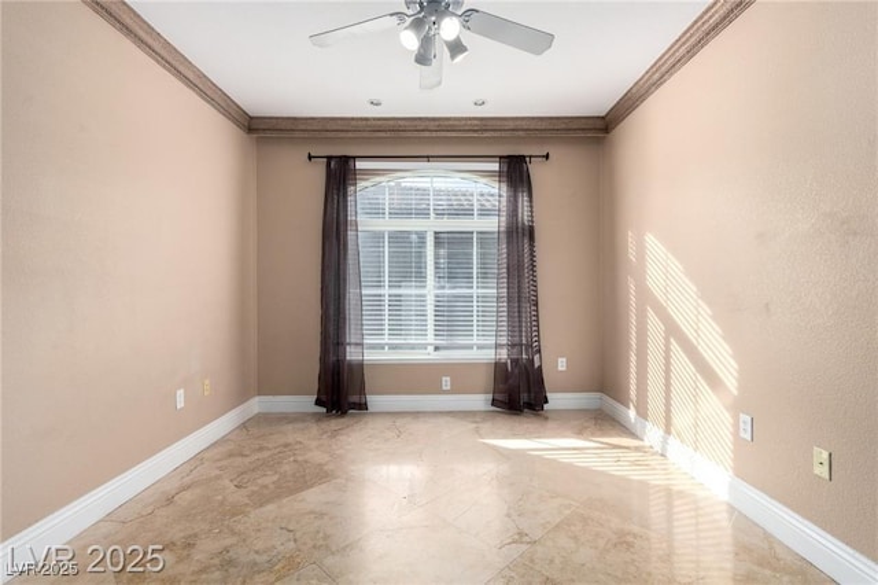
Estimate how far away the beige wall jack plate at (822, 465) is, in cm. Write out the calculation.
Opposite edges: (822, 448), (822, 479)
Real size: about 12.5 cm
Size in pixels = 479 - 448 = 31 px
Focal length: about 410 px
Depth = focal length * real size / size in pixels = 410 * 12.5 / 31 = 165.3 cm
